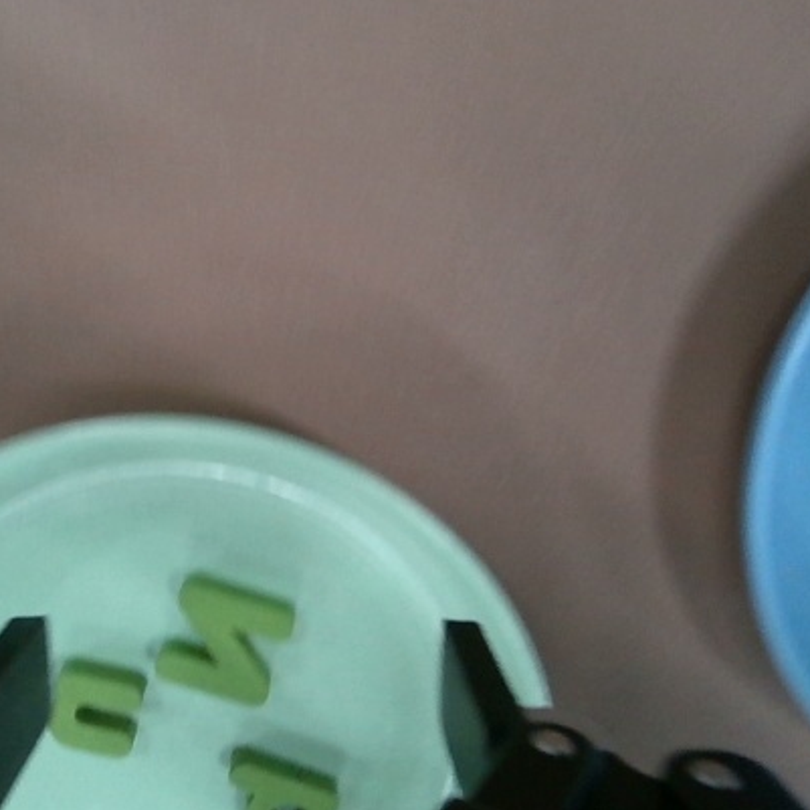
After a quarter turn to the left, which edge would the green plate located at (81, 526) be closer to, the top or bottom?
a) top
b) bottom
b
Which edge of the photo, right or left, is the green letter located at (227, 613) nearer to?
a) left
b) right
a
